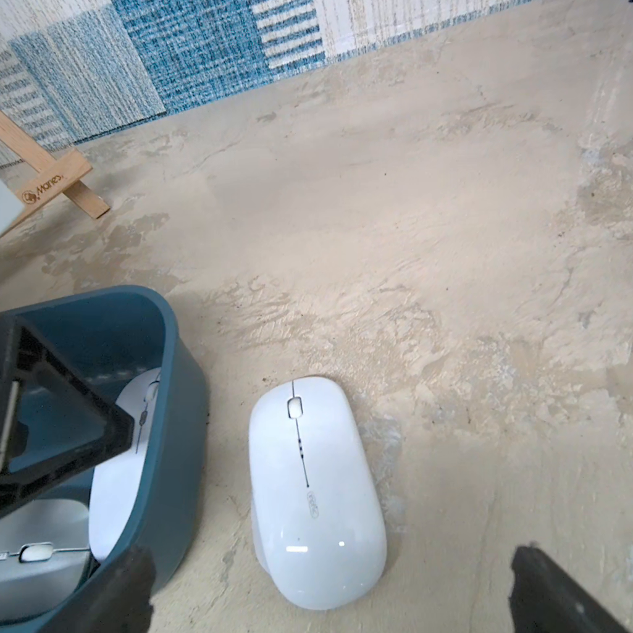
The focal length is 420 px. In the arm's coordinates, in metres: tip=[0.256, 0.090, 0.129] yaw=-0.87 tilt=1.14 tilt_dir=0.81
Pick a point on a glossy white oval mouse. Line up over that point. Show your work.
Glossy white oval mouse: at (314, 490)
Spot straight below the gripper: (394, 629)
Gap right in the picture ≈ -0.029 m
Gap up in the picture ≈ 0.048 m
Picture right, in the arm's axes = (cos(yaw), sin(yaw)) = (cos(-0.87), sin(-0.87)) = (0.645, -0.764)
Picture up, in the arm's axes = (-sin(yaw), cos(yaw)) = (0.764, 0.645)
Move = gap right * picture right + gap up * picture up = -0.029 * (0.645, -0.764) + 0.048 * (0.764, 0.645) = (0.018, 0.053) m
Target = tip + move = (0.256, 0.090) + (0.018, 0.053) = (0.274, 0.143) m
Length of the move = sqrt(0.018^2 + 0.053^2) = 0.056 m
Lined up before the move (within 0.02 m)? 0.056 >= 0.02, so no
